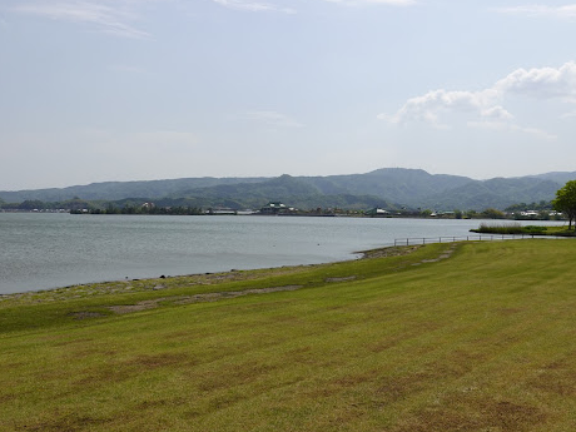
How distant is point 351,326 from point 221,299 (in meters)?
11.4

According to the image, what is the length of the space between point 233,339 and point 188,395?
4870 millimetres

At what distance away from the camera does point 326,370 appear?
12.5 metres

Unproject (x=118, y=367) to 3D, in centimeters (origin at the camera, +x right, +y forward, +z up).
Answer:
(-446, 1286, -399)

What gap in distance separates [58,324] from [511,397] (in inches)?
731

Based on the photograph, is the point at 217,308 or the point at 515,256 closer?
the point at 217,308

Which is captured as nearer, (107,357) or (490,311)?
(107,357)

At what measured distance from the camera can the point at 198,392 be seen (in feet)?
35.9

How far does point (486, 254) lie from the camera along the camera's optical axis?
51.5 metres

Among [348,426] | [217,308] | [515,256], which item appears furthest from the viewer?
[515,256]

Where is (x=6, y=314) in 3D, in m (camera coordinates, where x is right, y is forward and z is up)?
(-14.29, 24.76, -5.05)

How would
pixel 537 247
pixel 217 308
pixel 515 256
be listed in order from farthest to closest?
pixel 537 247
pixel 515 256
pixel 217 308

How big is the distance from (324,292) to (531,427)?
18.4 meters

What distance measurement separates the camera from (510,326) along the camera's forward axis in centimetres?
1721

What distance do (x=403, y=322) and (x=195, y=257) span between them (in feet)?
190

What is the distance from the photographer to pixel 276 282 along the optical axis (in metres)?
36.1

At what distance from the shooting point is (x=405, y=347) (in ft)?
47.7

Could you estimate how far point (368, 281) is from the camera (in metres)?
33.3

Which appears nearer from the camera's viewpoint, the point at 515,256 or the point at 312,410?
the point at 312,410

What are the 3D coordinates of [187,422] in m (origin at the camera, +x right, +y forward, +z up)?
(-1.93, 9.37, -3.95)

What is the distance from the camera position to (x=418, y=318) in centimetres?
1871

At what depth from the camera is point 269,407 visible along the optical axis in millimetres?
10068

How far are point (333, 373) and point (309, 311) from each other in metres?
8.77
